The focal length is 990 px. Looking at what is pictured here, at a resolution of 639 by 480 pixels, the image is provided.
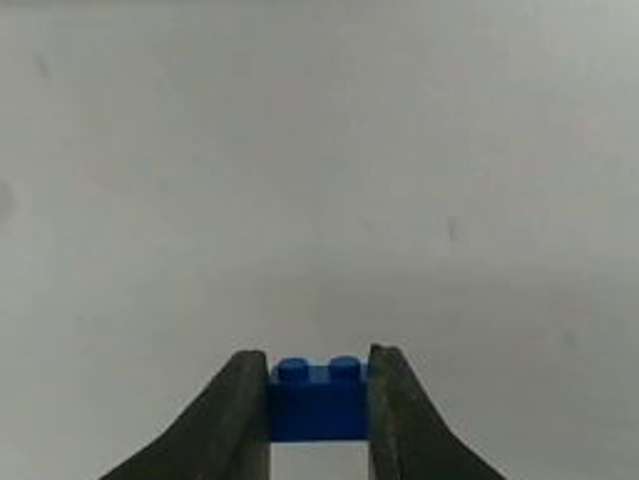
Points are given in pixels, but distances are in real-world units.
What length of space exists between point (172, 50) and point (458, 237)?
77mm

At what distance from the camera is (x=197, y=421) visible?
0.113 meters

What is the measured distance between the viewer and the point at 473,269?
21.1cm

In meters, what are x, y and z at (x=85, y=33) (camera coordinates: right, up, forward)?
(-0.054, 0.048, 0.230)

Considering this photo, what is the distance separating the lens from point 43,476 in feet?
0.806

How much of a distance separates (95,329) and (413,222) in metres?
0.082

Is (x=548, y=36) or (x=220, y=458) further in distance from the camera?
(x=548, y=36)

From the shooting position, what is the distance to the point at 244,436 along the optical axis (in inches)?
4.30

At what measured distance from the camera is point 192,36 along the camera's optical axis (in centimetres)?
22.3

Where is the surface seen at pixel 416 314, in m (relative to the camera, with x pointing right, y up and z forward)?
(0.021, -0.016, 0.216)

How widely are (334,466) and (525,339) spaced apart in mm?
53

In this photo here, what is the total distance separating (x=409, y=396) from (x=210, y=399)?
0.97 inches

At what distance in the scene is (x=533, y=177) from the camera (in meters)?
0.205

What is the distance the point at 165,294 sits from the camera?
0.759ft

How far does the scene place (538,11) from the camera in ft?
0.661

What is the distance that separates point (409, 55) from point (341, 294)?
0.178ft

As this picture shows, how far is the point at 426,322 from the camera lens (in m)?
0.215

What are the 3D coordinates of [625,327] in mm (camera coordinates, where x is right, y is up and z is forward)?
(64, -18, 203)

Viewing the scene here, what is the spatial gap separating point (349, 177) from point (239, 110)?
29 mm

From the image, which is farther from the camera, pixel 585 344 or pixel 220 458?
pixel 585 344

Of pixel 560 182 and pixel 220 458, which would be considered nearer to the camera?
pixel 220 458
